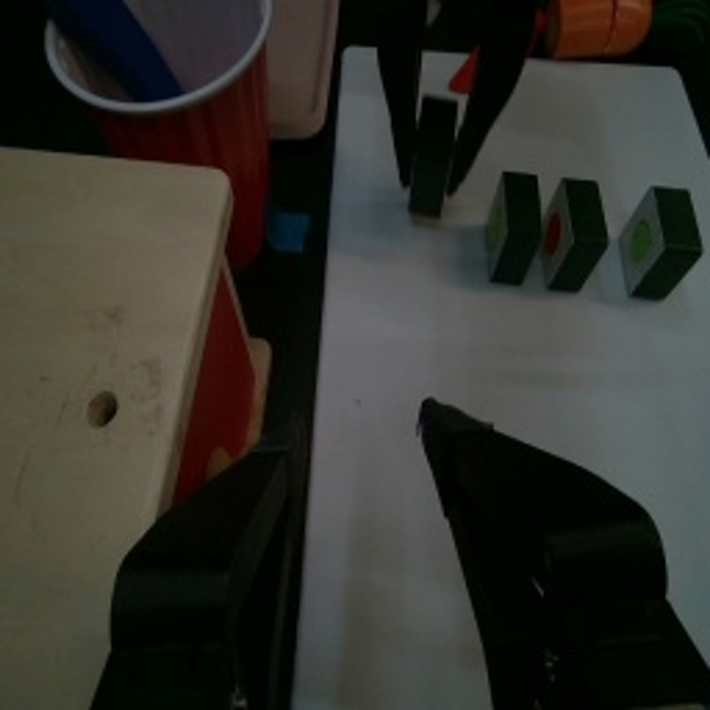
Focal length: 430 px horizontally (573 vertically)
- distance the spot at pixel (x=203, y=384) to the blue knife located at (x=123, y=34): 13.8 centimeters.
- the white cutting board located at (x=528, y=361) depth from viewpoint: 24.1 centimeters.
- the spot at pixel (x=231, y=201) distance from viewpoint: 15.2 centimeters.
- the white cutting board located at (x=528, y=361)–the spot at pixel (x=234, y=425) distance: 16.1 centimeters.
